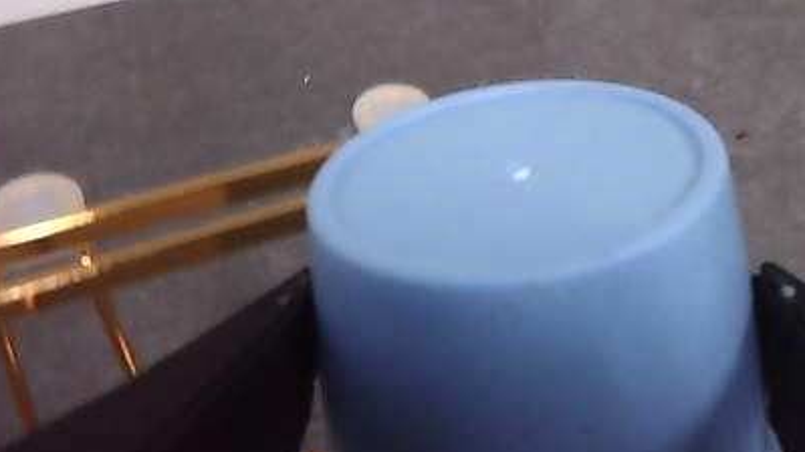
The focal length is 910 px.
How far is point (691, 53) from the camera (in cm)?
54.1
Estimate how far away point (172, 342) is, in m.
0.369
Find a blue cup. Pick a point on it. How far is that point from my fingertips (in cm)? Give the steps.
Where the fingertips would meet: at (536, 297), depth ≈ 13.3 cm
Blue cup: at (547, 424), depth ≈ 10.0 cm
Ahead = object depth − fingertip depth = 10.0 − 13.3 = -3.3 cm
Right of the fingertips ≈ 0.1 cm
Down from the fingertips ≈ 0.7 cm
Distance = √(ahead² + right² + down²) = √((-3.3)² + 0.1² + 0.7²) = 3.4 cm
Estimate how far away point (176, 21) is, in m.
0.592
